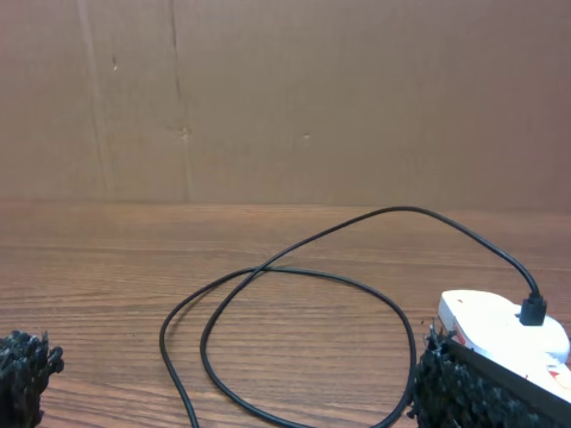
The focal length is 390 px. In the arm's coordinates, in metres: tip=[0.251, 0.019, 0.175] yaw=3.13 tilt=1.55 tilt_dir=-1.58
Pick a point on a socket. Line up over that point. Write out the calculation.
Socket: at (508, 335)
Going straight down, the gripper lands: below the picture
Error right in the picture ~ 0.192 m
Error up in the picture ~ 0.144 m
Picture right, in the arm's axes = (cos(yaw), sin(yaw)) = (cos(3.13), sin(3.13)) = (-1.000, 0.012)
Picture up, in the arm's axes = (-sin(yaw), cos(yaw)) = (-0.012, -1.000)
Move = error right * picture right + error up * picture up = 0.192 * (-1.000, 0.012) + 0.144 * (-0.012, -1.000) = (-0.194, -0.142) m
New position = tip + move = (0.251, 0.019) + (-0.194, -0.142) = (0.057, -0.123) m
Distance to move = sqrt((-0.194)**2 + (-0.142)**2) = 0.240 m
Lined up before moving (within 0.02 m)? 0.240 >= 0.02, so no
